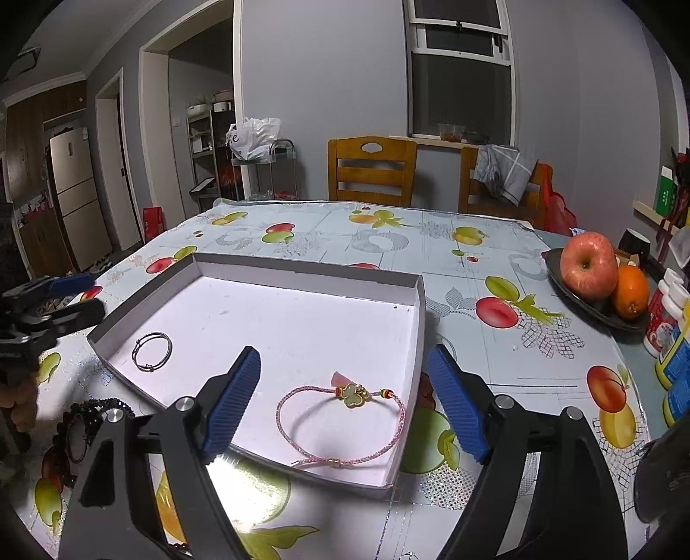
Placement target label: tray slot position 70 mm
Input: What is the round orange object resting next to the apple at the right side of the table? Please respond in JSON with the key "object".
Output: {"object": "an orange"}
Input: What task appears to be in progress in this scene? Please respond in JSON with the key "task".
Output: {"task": "sorting or placing bracelets and similar jewellery using grippers"}
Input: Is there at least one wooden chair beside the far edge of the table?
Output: Yes, there is a wooden chair beside the far edge of the table.
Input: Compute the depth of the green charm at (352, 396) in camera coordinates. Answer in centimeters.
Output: I'd say 17.2 cm.
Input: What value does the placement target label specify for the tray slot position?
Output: 70 mm
